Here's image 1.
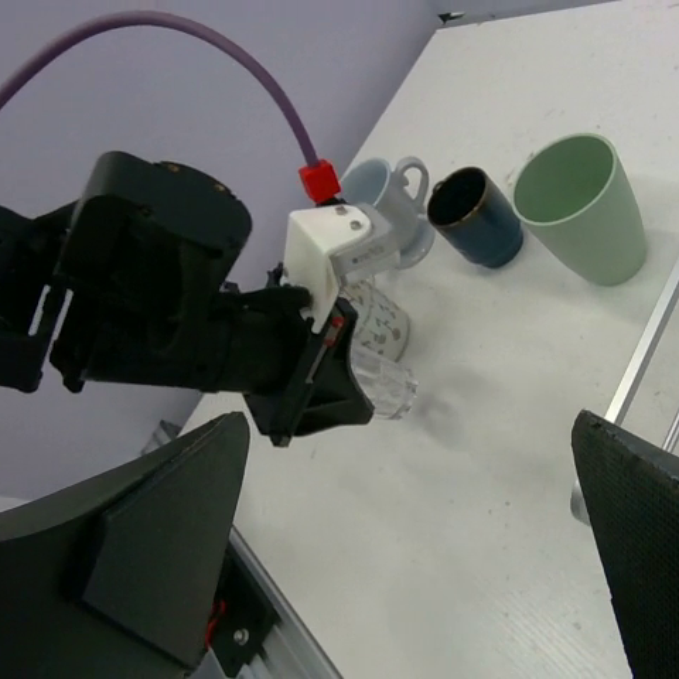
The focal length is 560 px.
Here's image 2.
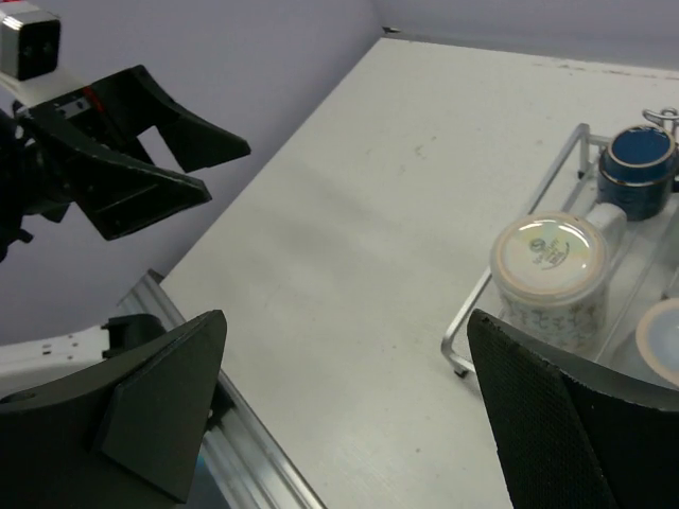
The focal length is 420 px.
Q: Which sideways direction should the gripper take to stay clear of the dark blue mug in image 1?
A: left
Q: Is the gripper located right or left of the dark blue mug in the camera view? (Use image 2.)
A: left
